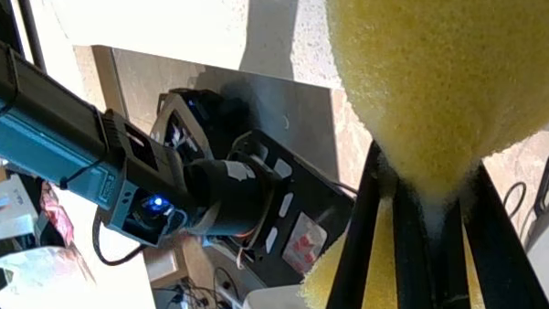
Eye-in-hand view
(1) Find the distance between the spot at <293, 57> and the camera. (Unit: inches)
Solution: 23.3 in
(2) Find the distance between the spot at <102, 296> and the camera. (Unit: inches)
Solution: 64.9 in
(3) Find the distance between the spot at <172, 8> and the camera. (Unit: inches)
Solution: 31.0 in
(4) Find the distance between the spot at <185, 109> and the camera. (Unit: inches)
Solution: 92.2 in
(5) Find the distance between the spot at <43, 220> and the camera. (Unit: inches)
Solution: 81.1 in
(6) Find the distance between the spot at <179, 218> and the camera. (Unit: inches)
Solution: 23.9 in
